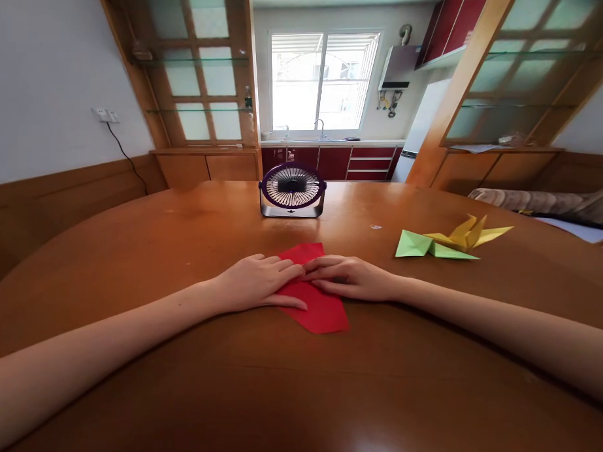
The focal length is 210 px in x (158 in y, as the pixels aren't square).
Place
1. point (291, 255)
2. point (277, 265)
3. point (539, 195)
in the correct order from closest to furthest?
1. point (277, 265)
2. point (291, 255)
3. point (539, 195)

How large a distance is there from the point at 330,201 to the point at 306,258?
388.7cm

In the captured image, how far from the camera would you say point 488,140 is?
6.609 feet

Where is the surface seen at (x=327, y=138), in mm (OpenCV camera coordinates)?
(367, -1729, 3185)

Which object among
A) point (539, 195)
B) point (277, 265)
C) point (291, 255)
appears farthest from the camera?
point (539, 195)

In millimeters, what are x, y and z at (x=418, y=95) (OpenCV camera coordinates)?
(1603, -2426, 3136)

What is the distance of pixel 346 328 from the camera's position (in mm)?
251

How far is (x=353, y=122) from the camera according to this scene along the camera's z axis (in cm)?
334.4

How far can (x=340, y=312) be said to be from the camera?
27.0 centimetres

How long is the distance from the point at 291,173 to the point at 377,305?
0.41 meters

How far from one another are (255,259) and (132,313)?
0.511 ft

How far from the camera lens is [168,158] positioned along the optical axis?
1586 mm

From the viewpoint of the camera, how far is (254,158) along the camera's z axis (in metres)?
1.65

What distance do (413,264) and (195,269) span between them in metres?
0.37

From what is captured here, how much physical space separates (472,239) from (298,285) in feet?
1.09

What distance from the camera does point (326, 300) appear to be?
0.940 ft

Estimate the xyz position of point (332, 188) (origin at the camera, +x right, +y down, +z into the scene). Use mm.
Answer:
(644, -1080, 4622)

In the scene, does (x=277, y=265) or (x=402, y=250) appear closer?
(x=277, y=265)

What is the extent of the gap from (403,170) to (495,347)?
9.050 feet

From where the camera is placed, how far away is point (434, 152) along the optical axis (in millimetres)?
1833

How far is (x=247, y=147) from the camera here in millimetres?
1709
